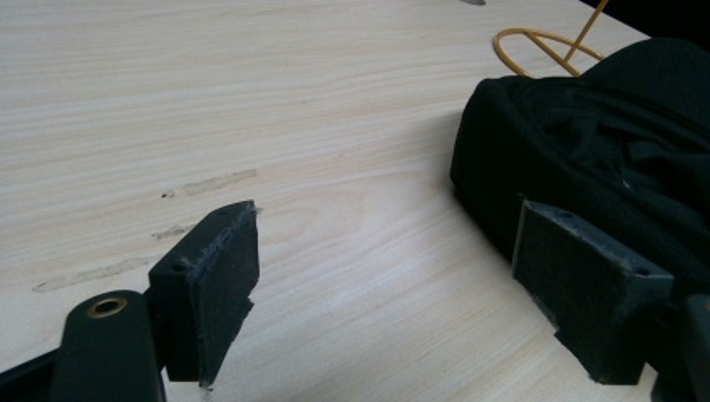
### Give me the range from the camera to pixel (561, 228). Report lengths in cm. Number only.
8.3

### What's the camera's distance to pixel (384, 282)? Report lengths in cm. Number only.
18.2

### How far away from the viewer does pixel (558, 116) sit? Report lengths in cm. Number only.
22.3

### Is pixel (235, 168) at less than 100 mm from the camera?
nope

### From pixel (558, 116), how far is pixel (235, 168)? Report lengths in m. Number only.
0.199

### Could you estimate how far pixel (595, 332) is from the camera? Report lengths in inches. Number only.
2.8

